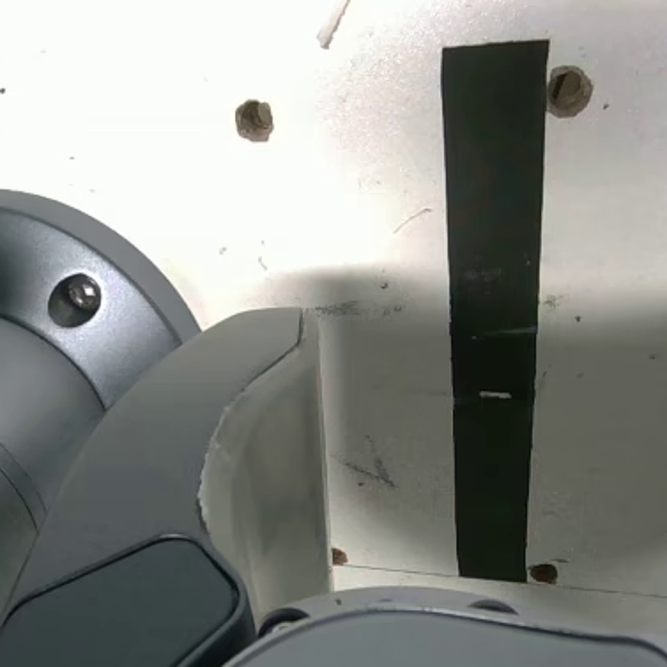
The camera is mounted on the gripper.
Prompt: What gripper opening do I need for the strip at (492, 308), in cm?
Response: The breadth of the strip at (492, 308) is about 2.0 cm.

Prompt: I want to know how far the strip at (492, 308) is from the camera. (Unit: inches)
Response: Looking through the camera, the strip at (492, 308) is about 6.4 in away.

